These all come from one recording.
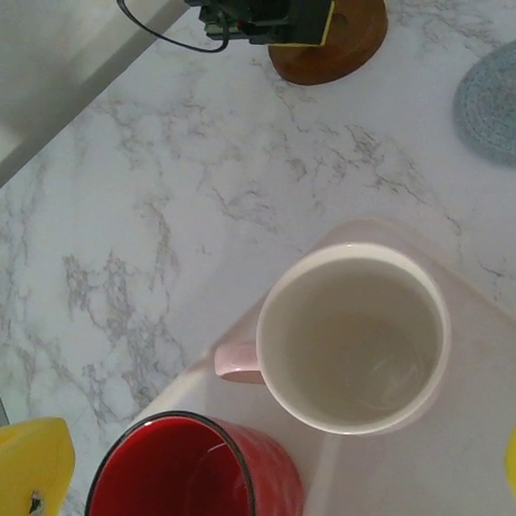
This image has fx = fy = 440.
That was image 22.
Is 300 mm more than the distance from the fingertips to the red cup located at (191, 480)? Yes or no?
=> yes
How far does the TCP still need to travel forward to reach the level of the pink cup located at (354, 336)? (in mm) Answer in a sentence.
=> The along-axis distance from the fingertips to the pink cup located at (354, 336) works out to 165 mm.
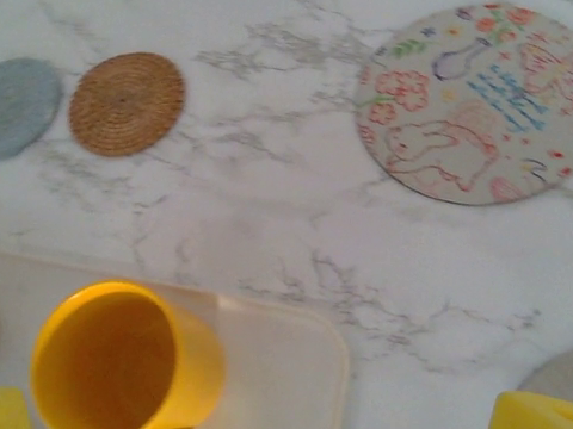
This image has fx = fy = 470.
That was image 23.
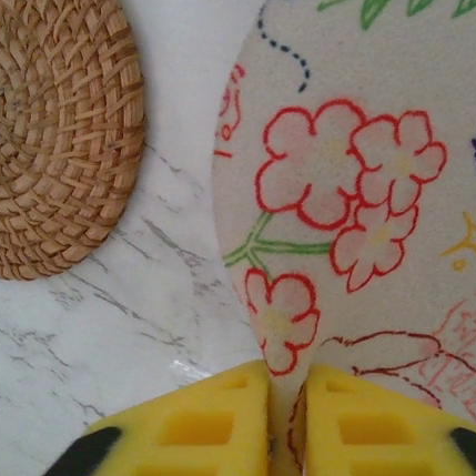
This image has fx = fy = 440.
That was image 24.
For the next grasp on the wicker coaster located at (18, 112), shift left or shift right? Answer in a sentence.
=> Aligning the TCP with the wicker coaster located at (18, 112) requires a shift to the left.
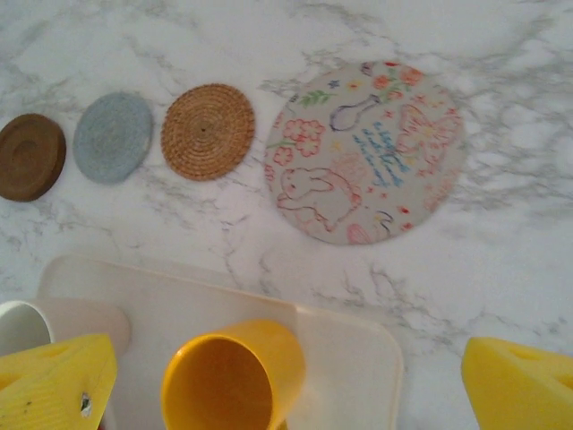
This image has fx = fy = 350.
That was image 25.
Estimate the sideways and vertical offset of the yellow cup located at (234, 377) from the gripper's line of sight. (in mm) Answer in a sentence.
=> To line the gripper up with the yellow cup located at (234, 377), it should move 48 mm left and 185 mm down.
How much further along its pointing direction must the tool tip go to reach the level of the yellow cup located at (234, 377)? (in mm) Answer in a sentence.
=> Along the tool axis, the yellow cup located at (234, 377) sits beyond the tool tip by 152 mm.
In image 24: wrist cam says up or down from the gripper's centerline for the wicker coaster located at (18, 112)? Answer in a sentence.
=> To point right at the wicker coaster located at (18, 112), the image-frame shift for the gripper is up.
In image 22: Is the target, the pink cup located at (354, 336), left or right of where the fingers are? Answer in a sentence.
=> Horizontally, the pink cup located at (354, 336) is offset from the gripper to the right.
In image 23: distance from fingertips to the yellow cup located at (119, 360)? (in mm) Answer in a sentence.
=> The distance from the fingertips to the yellow cup located at (119, 360) is 244 mm.
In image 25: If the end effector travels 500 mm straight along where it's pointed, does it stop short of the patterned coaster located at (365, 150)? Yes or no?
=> no
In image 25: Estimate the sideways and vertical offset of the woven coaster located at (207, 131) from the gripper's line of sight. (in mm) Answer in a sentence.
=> Lining the jaws up with the woven coaster located at (207, 131) requires a translation of 86 mm left and 1 mm up.
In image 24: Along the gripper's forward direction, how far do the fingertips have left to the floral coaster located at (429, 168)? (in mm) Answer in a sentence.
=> The gripper's remaining advance to be level with the floral coaster located at (429, 168) is 25 mm.
